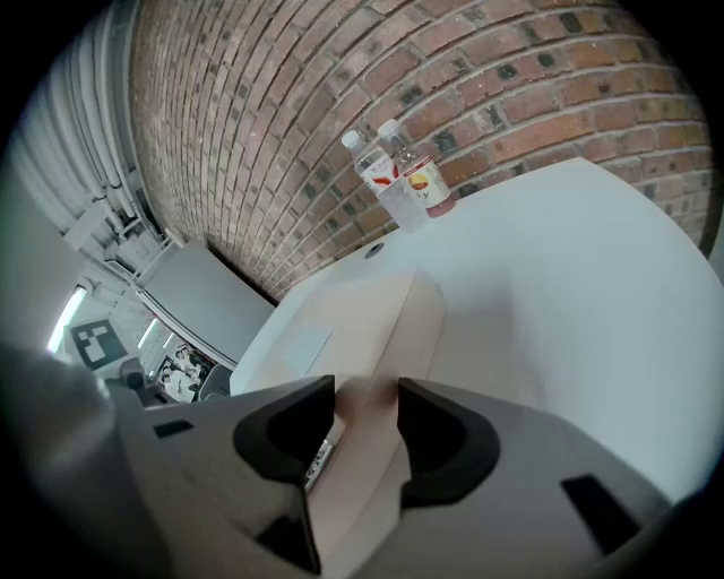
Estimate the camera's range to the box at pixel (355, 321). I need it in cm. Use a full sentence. Seen from the camera, the box at pixel (355, 321) lies at a depth of 13.2 centimeters.
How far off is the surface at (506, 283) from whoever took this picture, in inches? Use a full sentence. Along the camera's viewing axis, the surface at (506, 283) is 5.4 inches out.
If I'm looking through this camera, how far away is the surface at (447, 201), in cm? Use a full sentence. The surface at (447, 201) has a depth from the camera of 29.0 centimeters.
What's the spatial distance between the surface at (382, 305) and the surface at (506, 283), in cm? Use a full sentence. The surface at (382, 305) and the surface at (506, 283) are 12.6 centimeters apart.
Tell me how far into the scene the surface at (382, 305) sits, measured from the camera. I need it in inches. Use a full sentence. The range from the camera to the surface at (382, 305) is 5.0 inches.
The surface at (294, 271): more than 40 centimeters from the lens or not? Yep.
